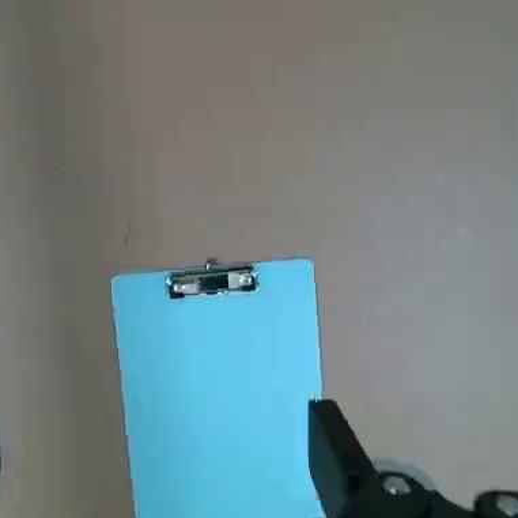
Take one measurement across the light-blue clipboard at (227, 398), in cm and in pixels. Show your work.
Real span ≈ 21.9 cm
Opposite edges: (125, 407), (321, 391)
Span in the image = √((321 − 125)² + (407 − 391)²) = 197 px
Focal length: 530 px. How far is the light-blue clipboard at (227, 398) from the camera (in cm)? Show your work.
Depth = focal length × real span / span in the image = 530 × 21.9 / 197 = 58.9 cm
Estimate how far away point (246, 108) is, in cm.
56.4
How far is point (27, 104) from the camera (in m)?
0.564
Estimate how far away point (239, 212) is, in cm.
57.4
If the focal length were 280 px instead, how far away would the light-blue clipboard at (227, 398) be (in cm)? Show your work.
Depth = focal length × real span / span in the image = 280 × 21.9 / 197 = 31.1 cm
